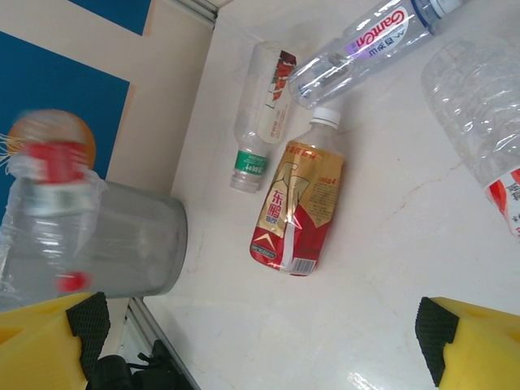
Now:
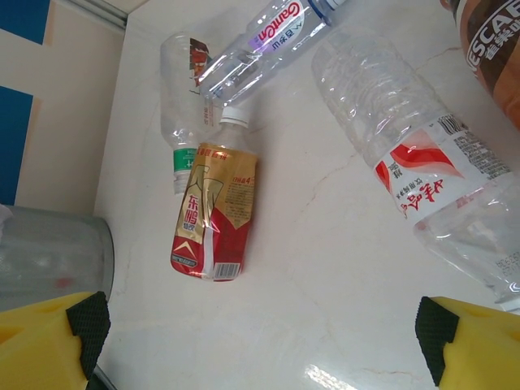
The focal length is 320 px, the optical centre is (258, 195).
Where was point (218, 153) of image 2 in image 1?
[308, 153]
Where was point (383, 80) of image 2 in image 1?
[511, 94]
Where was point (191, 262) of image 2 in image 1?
[270, 253]
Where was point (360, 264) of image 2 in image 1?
[449, 281]
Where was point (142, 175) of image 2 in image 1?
[221, 163]
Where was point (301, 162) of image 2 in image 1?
[392, 169]
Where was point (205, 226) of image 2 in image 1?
[287, 221]
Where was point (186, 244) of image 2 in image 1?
[267, 236]
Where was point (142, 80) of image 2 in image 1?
[228, 72]
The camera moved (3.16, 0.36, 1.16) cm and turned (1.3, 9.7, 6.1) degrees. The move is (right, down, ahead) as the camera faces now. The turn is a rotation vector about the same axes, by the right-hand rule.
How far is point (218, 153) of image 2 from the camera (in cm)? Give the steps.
Match in image 1: (308, 153)
Lens distortion: small
With the camera's turn undone = (308, 153) rotated by (-1.3, -9.7, -6.1) degrees = (249, 159)
Disparity in x = 249 − 218 = 31 px
Pixels from centre = 249 − 258 = -9 px
Depth = (focal length × move right − pixels from centre × move ahead) / disparity = (320 × 3.16 − (-9) × 1.16) / 31 = (1011.2 − (-10.44)) / 31 = 1021.64 / 31 = 33.0 cm
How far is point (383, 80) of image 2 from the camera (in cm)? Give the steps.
Match in image 1: (511, 94)
Lens distortion: small
With the camera's turn undone = (511, 94) rotated by (-1.3, -9.7, -6.1) degrees = (421, 91)
Disparity in x = 421 − 383 = 38 px
Pixels from centre = 421 − 258 = 163 px
Depth = (focal length × move right − pixels from centre × move ahead) / disparity = (320 × 3.16 − 163 × 1.16) / 38 = (1011.2 − 189.08) / 38 = 822.12 / 38 = 21.6 cm
